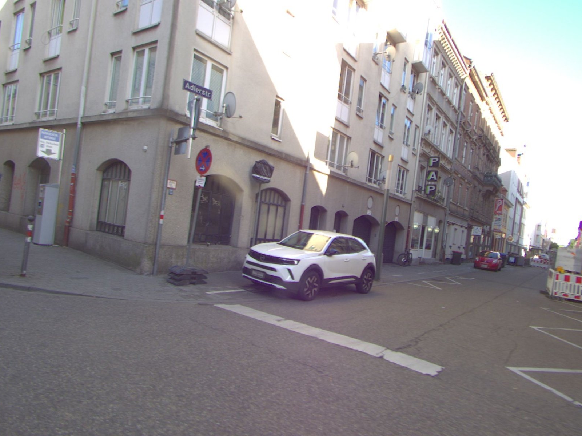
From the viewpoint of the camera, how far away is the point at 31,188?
1274 centimetres

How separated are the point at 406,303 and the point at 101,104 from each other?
9.64 m

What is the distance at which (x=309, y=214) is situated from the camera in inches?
514

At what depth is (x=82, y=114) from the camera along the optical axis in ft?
34.5

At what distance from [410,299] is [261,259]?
15.5 ft

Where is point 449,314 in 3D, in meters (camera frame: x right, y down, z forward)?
(3.74, 2.18, 8.18)

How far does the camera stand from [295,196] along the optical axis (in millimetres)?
12354

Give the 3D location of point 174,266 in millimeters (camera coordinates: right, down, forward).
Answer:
(-2807, 1148, 8887)

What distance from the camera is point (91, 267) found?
834 centimetres

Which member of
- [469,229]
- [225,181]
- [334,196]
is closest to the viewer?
[225,181]

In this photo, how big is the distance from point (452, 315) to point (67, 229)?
34.2 ft

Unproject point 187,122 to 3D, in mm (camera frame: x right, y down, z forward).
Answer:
(-2444, -2193, 8786)

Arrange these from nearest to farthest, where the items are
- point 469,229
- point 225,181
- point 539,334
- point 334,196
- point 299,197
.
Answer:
point 539,334, point 225,181, point 299,197, point 334,196, point 469,229

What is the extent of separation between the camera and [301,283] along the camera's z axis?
25.5 feet

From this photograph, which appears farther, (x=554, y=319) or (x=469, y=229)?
(x=469, y=229)

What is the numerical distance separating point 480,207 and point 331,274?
32854mm

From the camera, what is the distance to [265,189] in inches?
410

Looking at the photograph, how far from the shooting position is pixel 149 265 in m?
8.38

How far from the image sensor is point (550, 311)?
1106 centimetres

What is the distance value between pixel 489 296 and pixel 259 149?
959 centimetres

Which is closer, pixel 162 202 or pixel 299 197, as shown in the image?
pixel 162 202

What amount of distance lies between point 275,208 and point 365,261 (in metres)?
3.70

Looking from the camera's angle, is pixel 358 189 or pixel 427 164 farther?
pixel 427 164
